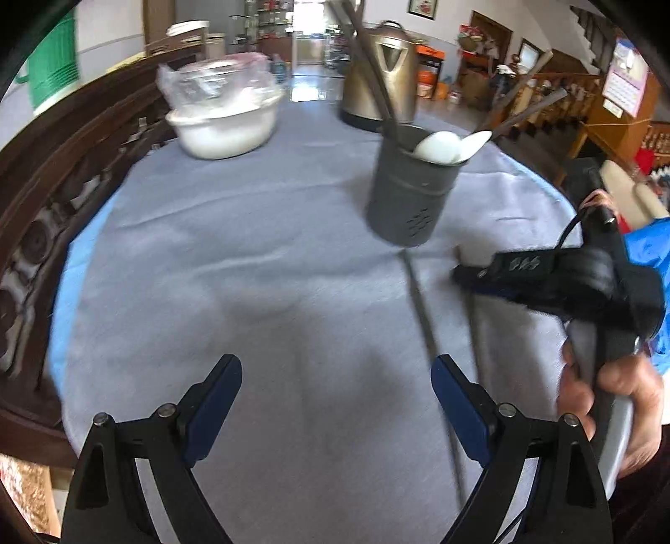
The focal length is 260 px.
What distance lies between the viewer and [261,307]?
0.20 metres

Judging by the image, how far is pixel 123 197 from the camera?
0.27 m

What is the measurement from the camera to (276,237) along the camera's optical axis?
241 mm

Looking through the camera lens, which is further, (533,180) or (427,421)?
(533,180)

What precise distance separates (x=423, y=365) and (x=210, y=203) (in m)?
0.28

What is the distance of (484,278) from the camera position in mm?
177

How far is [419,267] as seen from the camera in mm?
233

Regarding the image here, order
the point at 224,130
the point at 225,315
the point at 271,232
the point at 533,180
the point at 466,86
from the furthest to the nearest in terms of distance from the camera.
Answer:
the point at 466,86 > the point at 533,180 > the point at 224,130 > the point at 271,232 > the point at 225,315

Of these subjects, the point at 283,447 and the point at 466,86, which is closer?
the point at 283,447

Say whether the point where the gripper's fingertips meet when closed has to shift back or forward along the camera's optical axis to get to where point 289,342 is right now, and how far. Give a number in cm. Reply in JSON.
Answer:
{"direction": "forward", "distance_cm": 5.4}

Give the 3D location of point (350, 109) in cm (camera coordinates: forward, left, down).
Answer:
(39.3, -3.1, -33.0)

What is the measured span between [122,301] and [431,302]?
0.29 metres

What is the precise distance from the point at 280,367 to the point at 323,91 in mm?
3395

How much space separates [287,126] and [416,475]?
0.52m

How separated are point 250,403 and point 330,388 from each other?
0.06 meters

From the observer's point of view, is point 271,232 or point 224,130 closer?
point 271,232

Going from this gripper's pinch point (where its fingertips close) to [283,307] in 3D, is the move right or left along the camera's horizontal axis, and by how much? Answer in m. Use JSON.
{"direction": "left", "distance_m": 0.039}

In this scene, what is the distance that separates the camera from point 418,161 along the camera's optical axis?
0.556 ft

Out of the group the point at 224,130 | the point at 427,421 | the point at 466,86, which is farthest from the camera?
the point at 466,86

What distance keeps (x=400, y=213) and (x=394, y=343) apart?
11.2 centimetres

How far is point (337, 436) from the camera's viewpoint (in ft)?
0.49

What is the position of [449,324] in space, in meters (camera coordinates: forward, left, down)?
(0.202, -0.099, 0.032)

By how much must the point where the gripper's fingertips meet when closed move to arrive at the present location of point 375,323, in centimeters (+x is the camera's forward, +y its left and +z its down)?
(6.8, -3.3, -0.6)

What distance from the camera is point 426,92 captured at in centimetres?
283.4

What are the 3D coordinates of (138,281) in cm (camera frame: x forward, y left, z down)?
(19.8, 19.0, -0.5)

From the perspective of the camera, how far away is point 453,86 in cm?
294.8

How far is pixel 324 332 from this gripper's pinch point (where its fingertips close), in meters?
0.06
